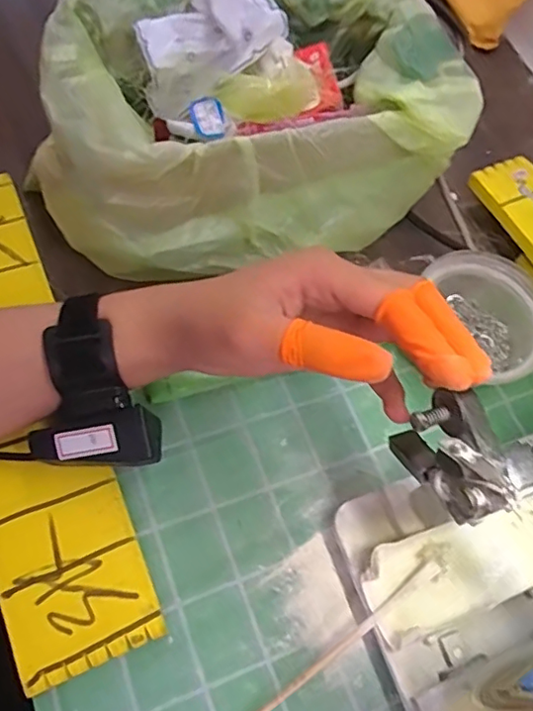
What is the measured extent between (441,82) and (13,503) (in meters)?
0.381

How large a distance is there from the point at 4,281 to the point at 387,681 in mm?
363

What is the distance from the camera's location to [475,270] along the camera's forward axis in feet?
1.334

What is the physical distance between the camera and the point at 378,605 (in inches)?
12.68

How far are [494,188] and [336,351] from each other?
0.964 feet

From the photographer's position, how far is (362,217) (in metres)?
0.430

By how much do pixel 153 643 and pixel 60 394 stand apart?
0.152m

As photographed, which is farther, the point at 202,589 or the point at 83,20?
the point at 83,20

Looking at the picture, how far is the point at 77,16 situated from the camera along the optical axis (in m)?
0.382

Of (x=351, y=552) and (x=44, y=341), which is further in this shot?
(x=351, y=552)

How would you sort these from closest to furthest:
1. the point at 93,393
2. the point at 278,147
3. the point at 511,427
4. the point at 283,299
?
the point at 283,299 → the point at 93,393 → the point at 278,147 → the point at 511,427

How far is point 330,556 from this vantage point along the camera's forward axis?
1.171 ft

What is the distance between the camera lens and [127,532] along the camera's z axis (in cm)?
33.5

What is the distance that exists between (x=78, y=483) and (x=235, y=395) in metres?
0.117

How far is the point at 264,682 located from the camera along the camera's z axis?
1.045 ft

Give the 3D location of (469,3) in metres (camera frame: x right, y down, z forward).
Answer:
(0.204, -0.350, 0.593)

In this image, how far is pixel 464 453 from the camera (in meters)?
0.260

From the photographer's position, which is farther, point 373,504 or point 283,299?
point 373,504

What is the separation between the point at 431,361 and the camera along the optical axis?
0.840 ft

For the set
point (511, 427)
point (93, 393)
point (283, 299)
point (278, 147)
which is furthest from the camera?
point (511, 427)

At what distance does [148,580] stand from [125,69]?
0.328 m

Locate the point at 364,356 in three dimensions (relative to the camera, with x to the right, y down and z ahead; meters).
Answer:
(0.044, 0.002, 0.255)

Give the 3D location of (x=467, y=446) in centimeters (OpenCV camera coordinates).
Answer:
(9.3, 4.3, 26.2)
